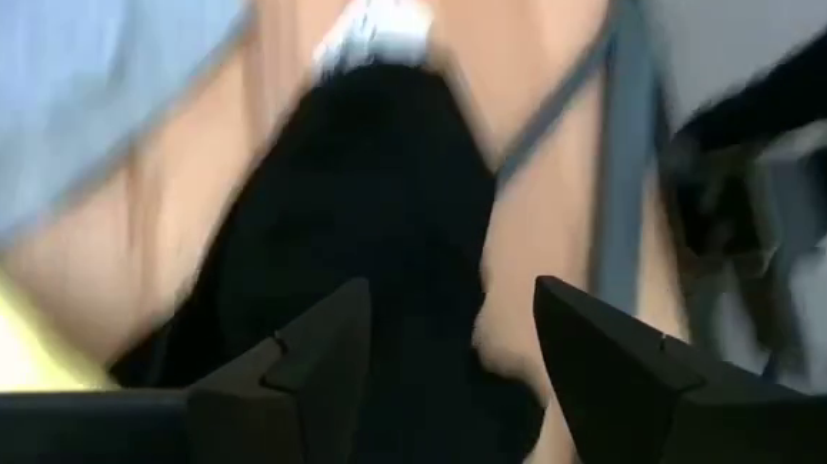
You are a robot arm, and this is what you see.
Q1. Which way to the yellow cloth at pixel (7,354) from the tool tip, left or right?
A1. left

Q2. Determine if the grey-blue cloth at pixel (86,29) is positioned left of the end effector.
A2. yes

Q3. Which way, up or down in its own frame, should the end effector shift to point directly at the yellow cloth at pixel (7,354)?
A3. down

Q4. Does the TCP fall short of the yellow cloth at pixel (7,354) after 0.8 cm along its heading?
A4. yes

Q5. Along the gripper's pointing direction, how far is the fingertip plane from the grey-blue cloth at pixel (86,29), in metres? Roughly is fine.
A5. 0.10

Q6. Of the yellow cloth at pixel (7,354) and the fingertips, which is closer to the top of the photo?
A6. the fingertips

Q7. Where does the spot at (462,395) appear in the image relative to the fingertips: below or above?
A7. below

